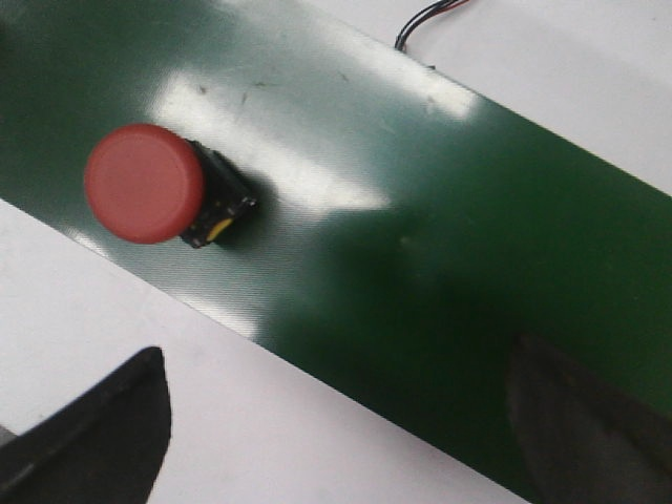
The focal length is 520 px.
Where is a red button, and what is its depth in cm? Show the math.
Location: (143, 175)
Opposite edges: (84, 183), (203, 183)
Apparent span = 203 - 84 = 119 px
Actual span: about 3.8 cm
Distance = focal length * actual span / apparent span = 520 * 3.8 / 119 = 16.6 cm
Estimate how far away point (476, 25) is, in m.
0.30
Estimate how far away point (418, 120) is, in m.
0.23
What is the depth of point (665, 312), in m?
0.22
